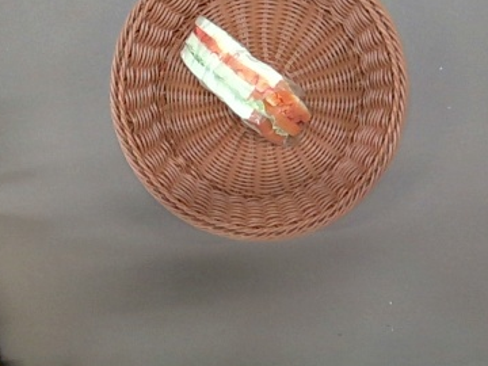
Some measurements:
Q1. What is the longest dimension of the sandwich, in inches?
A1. 5.9

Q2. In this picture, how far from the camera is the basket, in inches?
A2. 22.2

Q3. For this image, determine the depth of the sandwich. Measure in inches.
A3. 17.6

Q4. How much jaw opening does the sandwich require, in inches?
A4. 1.8

